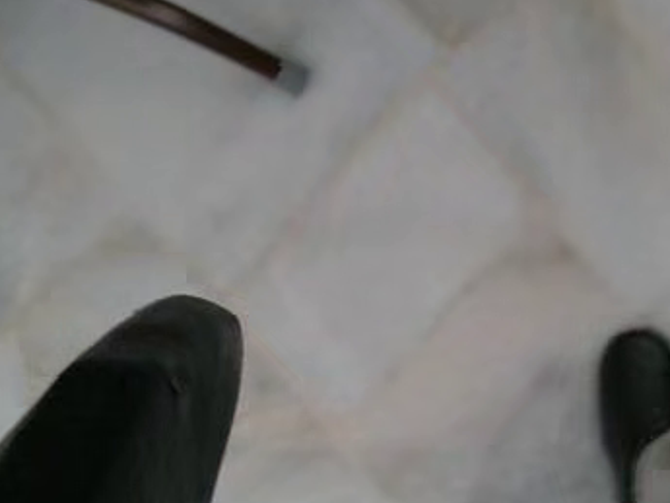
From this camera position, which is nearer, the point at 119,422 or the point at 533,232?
the point at 119,422

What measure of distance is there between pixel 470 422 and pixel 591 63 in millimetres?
310

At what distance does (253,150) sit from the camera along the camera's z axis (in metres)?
0.674

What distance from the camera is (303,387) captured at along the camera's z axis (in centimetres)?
65.2

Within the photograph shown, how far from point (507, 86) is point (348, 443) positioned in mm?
322

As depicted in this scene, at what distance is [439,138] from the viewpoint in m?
0.643

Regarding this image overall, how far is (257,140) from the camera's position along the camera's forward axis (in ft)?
2.209

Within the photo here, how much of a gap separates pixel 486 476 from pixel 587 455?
8.3cm

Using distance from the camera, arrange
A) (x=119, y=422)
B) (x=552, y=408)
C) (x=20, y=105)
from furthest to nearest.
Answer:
(x=20, y=105), (x=552, y=408), (x=119, y=422)

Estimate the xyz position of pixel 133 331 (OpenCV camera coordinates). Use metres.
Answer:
(-0.021, 0.009, 0.086)

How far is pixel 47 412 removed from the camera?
0.071m

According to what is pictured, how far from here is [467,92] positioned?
0.641 m

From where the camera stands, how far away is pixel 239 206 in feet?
2.208

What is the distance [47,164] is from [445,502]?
444 mm

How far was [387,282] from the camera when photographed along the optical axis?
0.644m

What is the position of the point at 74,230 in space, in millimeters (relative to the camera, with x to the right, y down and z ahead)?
(-219, -18, 703)

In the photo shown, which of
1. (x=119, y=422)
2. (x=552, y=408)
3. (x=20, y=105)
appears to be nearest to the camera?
(x=119, y=422)

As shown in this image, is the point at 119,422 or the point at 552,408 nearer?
the point at 119,422

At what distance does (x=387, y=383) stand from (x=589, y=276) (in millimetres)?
186

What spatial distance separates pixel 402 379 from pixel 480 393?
2.54 inches

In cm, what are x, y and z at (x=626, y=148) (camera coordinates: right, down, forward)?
(23.6, -8.4, 61.2)

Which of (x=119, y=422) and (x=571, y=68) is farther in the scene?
(x=571, y=68)

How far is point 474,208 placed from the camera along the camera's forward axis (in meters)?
0.633
